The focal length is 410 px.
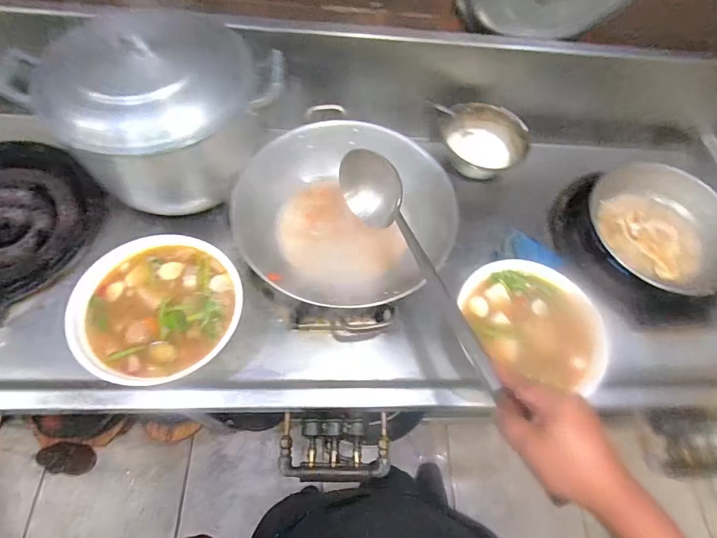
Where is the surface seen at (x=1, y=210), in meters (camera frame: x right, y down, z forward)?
(-0.645, -0.105, 0.735)

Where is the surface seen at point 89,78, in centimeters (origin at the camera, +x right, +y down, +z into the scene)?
(-37.3, -26.4, 56.4)

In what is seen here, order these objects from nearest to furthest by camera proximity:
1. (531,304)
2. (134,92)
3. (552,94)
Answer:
(134,92) → (531,304) → (552,94)

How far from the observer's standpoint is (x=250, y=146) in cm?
66.2

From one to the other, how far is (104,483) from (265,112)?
120.0 cm

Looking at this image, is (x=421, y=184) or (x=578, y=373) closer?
(x=578, y=373)

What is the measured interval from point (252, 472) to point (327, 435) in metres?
0.793

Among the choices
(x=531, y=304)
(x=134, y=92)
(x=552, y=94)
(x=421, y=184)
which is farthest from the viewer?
(x=552, y=94)

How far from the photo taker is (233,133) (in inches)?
24.93

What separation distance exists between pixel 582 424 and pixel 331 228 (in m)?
0.498

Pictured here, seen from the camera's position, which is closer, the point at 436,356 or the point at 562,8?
the point at 436,356

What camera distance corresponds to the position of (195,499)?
3.954 ft

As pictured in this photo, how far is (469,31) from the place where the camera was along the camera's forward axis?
770 millimetres

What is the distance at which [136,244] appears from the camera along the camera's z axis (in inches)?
24.43

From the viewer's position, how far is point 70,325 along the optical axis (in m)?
0.547

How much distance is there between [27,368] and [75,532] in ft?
2.732

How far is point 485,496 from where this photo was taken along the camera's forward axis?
1228 mm

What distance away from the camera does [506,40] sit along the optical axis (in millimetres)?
786

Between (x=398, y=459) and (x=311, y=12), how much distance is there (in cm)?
125.3

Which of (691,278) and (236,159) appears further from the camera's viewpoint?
(691,278)

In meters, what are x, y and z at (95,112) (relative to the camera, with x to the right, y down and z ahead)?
(-0.368, -0.219, 0.570)

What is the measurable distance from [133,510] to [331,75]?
4.225 ft

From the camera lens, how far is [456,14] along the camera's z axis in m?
0.753
